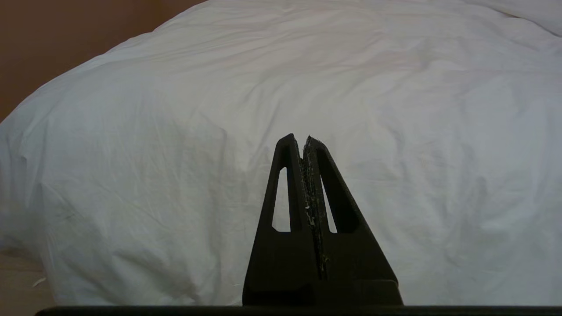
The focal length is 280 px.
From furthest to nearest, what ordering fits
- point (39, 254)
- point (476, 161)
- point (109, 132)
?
point (39, 254), point (109, 132), point (476, 161)

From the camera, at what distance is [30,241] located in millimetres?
489

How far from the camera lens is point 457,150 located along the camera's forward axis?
38.2 cm

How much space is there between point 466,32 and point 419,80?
17.94 inches

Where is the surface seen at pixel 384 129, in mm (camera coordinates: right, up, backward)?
(144, 42, -396)

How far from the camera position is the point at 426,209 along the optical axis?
1.223 feet

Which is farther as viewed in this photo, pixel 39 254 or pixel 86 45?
pixel 86 45

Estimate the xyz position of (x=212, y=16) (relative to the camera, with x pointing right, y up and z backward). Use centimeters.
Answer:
(-20.6, 42.2, -83.2)

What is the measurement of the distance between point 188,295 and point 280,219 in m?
0.190

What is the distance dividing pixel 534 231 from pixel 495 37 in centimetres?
58.7

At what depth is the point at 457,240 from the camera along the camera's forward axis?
382 mm

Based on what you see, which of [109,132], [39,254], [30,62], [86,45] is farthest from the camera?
[86,45]

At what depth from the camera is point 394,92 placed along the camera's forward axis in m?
0.438

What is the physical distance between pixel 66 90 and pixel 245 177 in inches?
13.40

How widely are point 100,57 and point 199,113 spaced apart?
31.1cm

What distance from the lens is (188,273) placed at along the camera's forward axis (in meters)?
0.407

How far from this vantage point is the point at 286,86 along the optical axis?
443mm

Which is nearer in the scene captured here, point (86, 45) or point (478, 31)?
point (478, 31)

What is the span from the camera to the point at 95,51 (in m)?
1.599

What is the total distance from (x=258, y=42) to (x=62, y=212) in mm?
488

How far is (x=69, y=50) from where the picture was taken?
1.413 m

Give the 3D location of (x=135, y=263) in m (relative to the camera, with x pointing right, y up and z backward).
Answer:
(-0.212, -0.150, -0.407)

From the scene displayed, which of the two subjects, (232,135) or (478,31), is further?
(478,31)
